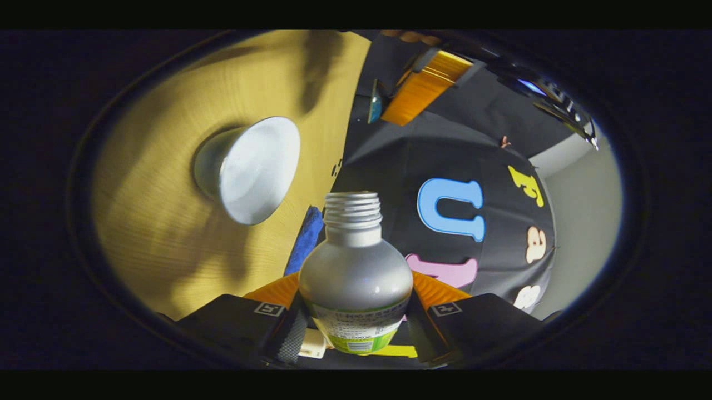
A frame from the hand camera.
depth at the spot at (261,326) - 5.8 centimetres
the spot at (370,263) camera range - 8.9 centimetres
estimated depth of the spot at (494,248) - 60.8 centimetres
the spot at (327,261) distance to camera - 9.2 centimetres
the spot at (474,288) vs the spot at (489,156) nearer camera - The spot at (474,288)
